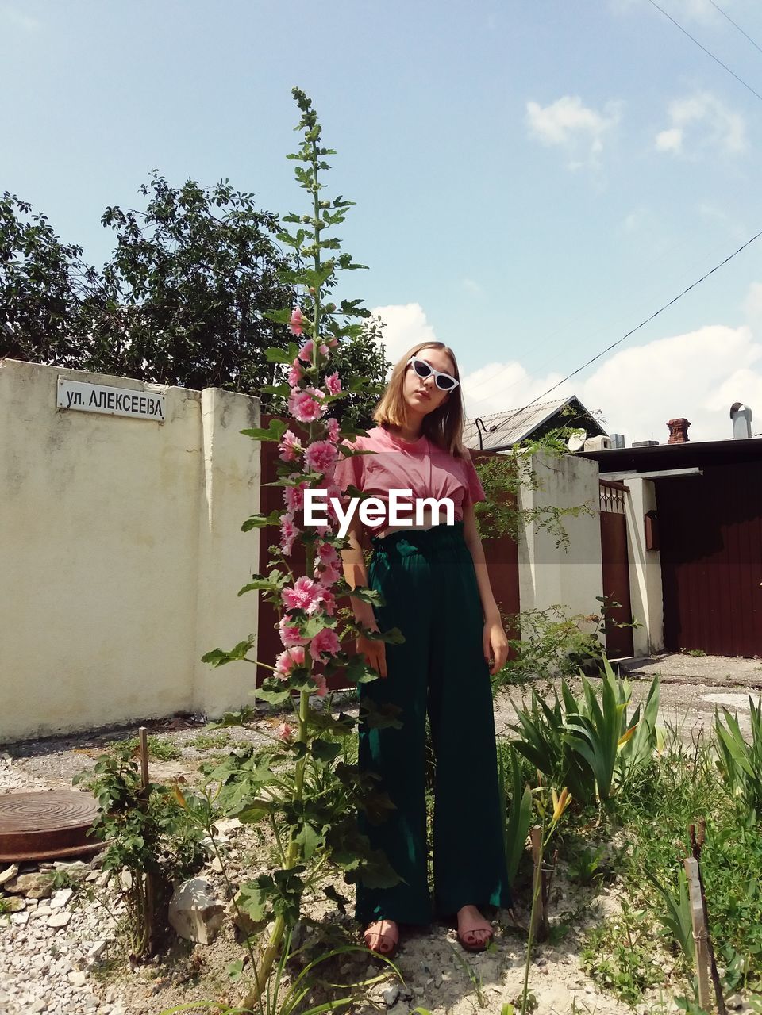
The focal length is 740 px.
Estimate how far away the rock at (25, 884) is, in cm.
244.9
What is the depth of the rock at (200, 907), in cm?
222.3
